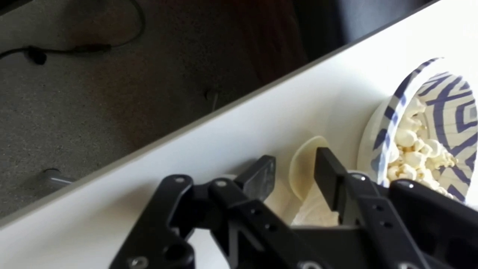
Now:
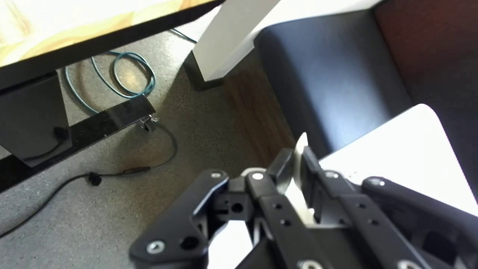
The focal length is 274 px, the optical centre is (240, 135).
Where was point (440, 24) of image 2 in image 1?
out of view
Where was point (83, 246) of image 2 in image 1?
[38, 135]
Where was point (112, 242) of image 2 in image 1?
[73, 132]
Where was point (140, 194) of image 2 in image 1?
[102, 79]
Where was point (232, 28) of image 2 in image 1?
out of view
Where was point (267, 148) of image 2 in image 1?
[259, 32]
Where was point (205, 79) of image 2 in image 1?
out of view
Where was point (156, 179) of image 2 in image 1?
[121, 62]
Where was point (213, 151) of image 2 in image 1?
[192, 31]
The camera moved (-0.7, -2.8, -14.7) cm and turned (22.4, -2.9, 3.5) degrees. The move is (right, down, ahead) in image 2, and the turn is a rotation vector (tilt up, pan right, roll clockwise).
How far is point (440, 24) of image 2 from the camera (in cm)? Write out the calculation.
Match in image 1: out of view, so can't triangulate
Estimated depth ≈ 81.4 cm
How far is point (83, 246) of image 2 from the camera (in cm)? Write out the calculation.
Match in image 1: (38, 135)
Lens distortion: small
Corrected for the turn = (38, 135) rotated by (-22.4, 2.9, -3.5) degrees = (46, 259)
Disparity in x = 46 - 83 = -37 px
Pixels from centre = 46 - 240 = -194 px
Depth = (focal length * move right - pixels from centre * move ahead) / disparity = (274 * (-0.7) - (-194) * (-14.7)) / (-37) = (-191.8 - 2851.8) / (-37) = -3043.6 / (-37) = 82.3 cm
